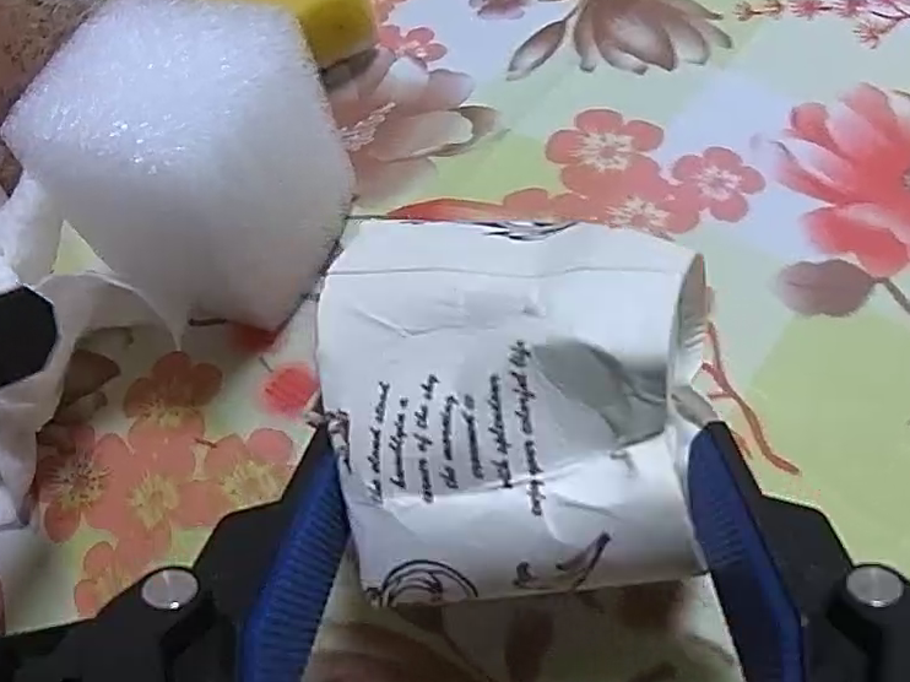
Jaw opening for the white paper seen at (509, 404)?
About 2.1 inches, judging by the image.
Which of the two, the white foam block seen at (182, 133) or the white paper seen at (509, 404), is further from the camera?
The white foam block is further away.
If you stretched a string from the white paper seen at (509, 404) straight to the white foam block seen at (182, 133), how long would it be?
It comes to 3.5 inches.
